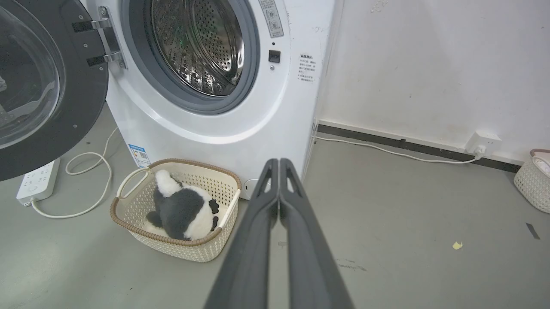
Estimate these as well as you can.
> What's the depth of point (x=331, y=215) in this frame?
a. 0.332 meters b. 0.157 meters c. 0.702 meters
c
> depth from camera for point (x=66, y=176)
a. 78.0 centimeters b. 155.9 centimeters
a
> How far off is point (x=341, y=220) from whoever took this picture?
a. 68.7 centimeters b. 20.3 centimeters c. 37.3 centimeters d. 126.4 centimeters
a
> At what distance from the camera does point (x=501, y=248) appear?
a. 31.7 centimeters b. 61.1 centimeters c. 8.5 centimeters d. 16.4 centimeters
b
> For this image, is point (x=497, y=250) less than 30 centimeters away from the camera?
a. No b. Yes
a
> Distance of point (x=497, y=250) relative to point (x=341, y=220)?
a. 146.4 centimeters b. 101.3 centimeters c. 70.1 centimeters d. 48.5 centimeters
d
